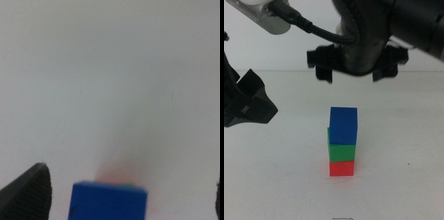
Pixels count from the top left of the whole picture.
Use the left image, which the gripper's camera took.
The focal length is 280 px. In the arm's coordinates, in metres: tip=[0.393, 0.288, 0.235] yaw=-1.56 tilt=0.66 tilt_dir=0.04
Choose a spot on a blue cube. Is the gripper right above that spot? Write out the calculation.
Blue cube: at (108, 200)
Where the gripper would land: (129, 192)
Error right in the image ≈ -0.016 m
Error up in the image ≈ -0.006 m
Image right, in the arm's axes = (cos(yaw), sin(yaw)) = (cos(-1.56), sin(-1.56)) = (0.011, -1.000)
Image up, in the arm's axes = (-sin(yaw), cos(yaw)) = (1.000, 0.011)
Move = error right × image right + error up × image up = -0.016 × (0.011, -1.000) + (-0.006) × (1.000, 0.011) = (-0.006, 0.016) m
Goal = tip + move = (0.393, 0.288) + (-0.006, 0.016) = (0.387, 0.304) m
Distance to move = √((-0.006)² + 0.016²) = 0.017 m
Lined up (within 0.02 m)? 0.017 < 0.02, so yes
